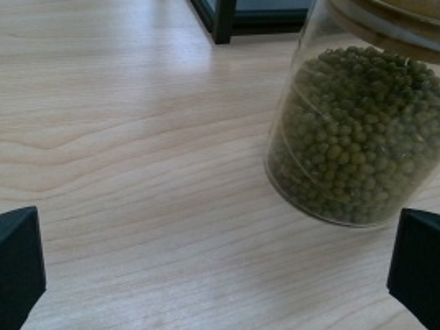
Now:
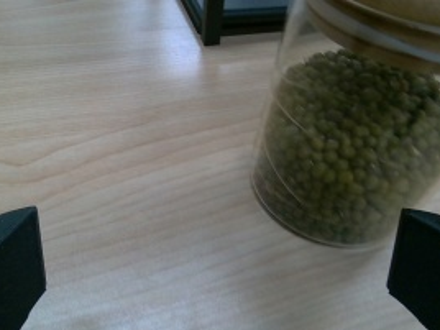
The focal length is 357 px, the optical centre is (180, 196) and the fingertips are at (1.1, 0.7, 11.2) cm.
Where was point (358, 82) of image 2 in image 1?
[367, 76]
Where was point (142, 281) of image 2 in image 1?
[168, 254]
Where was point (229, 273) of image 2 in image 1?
[247, 248]
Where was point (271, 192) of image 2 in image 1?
[287, 176]
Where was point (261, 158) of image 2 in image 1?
[278, 145]
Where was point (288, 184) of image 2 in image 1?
[304, 167]
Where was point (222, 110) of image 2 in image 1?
[236, 103]
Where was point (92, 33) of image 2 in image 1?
[107, 29]
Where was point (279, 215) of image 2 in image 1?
[293, 197]
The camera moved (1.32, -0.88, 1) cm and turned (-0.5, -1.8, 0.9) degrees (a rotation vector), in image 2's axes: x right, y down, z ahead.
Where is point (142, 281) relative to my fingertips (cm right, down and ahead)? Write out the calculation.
Match in image 1: (168, 254)
Lens distortion: small
Corrected for the turn = (168, 254) rotated by (0.5, 1.8, -0.9) degrees = (180, 251)
Shift in x = 180 - 142 = 38 px
Pixels from centre = 180 - 180 = 0 px
Depth = (focal length * move right - pixels from centre * move ahead) / shift = (357 * 1.32 - 0 * 1) / 38 = (471.24 - 0) / 38 = 471.24 / 38 = 12.4 cm
Right of the camera = (x - centre x) * depth / focal length = (142 - 180) * 12.4 / 357 = -1.3 cm
Down from the camera = (y - centre y) * depth / focal length = (281 - 196) * 12.4 / 357 = 3.0 cm
Offset = (right, down, depth) - fingertips = (-1.3, 3.0, 12.4) - (1.1, 0.7, 11.2) = (-2.4, 2.3, 1.2) cm
Between the fingers? no
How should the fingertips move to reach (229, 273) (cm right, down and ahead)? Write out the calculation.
Match in image 1: (247, 248)
Lens distortion: small
Corrected for the turn = (247, 248) rotated by (0.5, 1.8, -0.9) degrees = (259, 244)
Shift in x = 259 - 229 = 30 px
Pixels from centre = 259 - 180 = 79 px
Depth = (focal length * move right - pixels from centre * move ahead) / shift = (357 * 1.32 - 79 * 1) / 30 = (471.24 - 79) / 30 = 392.24 / 30 = 13.1 cm
Right of the camera = (x - centre x) * depth / focal length = (229 - 180) * 13.1 / 357 = 1.8 cm
Down from the camera = (y - centre y) * depth / focal length = (273 - 196) * 13.1 / 357 = 2.8 cm
Offset = (right, down, depth) - fingertips = (1.8, 2.8, 13.1) - (1.1, 0.7, 11.2) = (0.7, 2.1, 1.9) cm
Between the fingers? no
